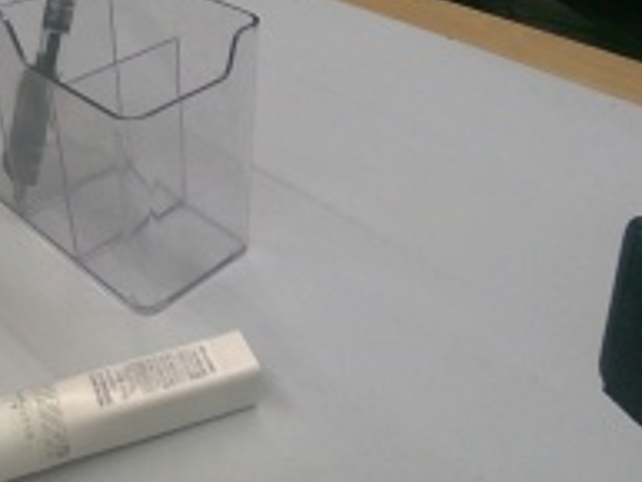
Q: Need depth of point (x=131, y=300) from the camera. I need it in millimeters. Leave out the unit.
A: 267
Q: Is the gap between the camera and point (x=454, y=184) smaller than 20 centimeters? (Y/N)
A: N.
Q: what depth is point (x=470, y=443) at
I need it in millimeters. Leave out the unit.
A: 244
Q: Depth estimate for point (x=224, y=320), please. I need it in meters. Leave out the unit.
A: 0.270
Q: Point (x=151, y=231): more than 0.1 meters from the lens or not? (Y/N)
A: Y.
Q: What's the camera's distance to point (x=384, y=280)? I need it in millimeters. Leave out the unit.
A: 297
